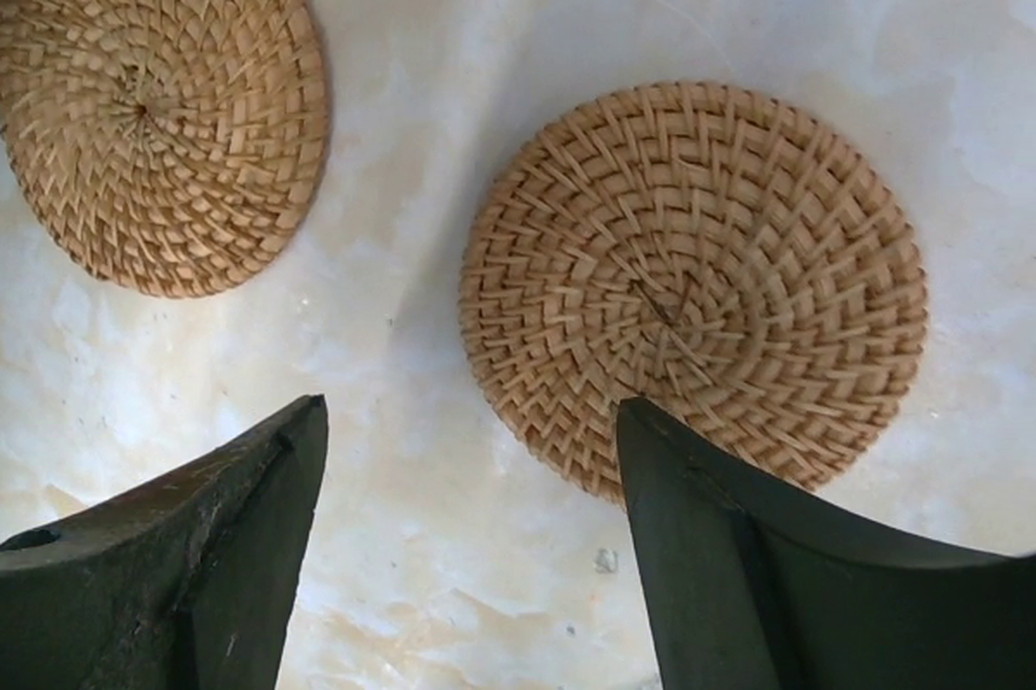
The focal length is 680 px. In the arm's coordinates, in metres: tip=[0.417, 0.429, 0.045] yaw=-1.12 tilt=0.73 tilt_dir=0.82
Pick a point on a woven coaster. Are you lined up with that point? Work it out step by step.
Woven coaster: at (689, 249)
Spot straight below the gripper: (492, 376)
Error right in the picture ≈ 0.043 m
Error up in the picture ≈ 0.032 m
Picture right, in the arm's axes = (cos(yaw), sin(yaw)) = (cos(-1.12), sin(-1.12)) = (0.436, -0.900)
Picture up, in the arm's axes = (-sin(yaw), cos(yaw)) = (0.900, 0.436)
Move = error right * picture right + error up * picture up = 0.043 * (0.436, -0.900) + 0.032 * (0.900, 0.436) = (0.048, -0.025) m
New position = tip + move = (0.417, 0.429) + (0.048, -0.025) = (0.465, 0.404) m
Length of the move = sqrt(0.048^2 + (-0.025)^2) = 0.054 m
Lined up (within 0.02 m)? 0.054 >= 0.02, so no
